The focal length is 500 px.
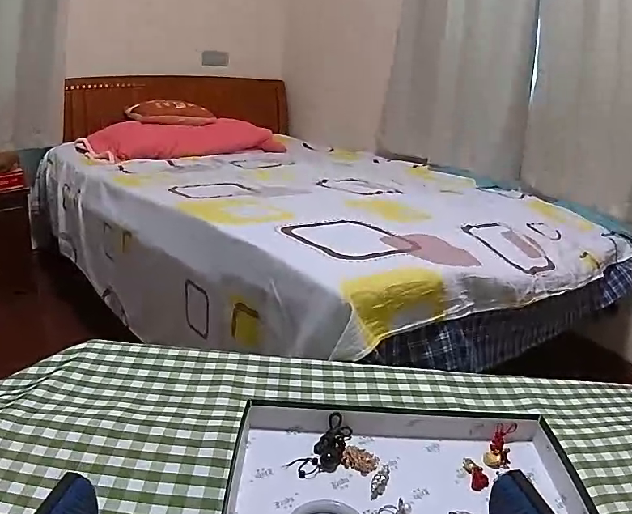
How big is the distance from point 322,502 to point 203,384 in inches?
10.45

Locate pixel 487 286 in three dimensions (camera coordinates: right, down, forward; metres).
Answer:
(0.335, 0.051, 0.937)

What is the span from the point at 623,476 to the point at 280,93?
2951 millimetres

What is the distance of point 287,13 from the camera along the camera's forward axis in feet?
9.708

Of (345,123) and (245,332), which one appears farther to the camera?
(345,123)

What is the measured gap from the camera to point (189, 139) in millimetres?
2193

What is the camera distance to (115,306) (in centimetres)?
145.3

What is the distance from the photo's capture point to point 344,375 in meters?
0.655

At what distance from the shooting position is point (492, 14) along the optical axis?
6.058 feet

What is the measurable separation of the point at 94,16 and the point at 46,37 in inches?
13.12

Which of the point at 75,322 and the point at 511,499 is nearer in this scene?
the point at 511,499

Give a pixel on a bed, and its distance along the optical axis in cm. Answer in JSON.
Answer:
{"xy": [336, 240], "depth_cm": 94.5}

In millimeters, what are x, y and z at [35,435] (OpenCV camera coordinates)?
(-298, 179, 442)

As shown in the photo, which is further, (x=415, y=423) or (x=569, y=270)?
(x=569, y=270)

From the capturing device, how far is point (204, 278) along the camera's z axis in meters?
0.980

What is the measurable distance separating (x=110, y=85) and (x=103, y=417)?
7.464 feet

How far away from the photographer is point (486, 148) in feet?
6.500

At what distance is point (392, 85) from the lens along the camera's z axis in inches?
91.95
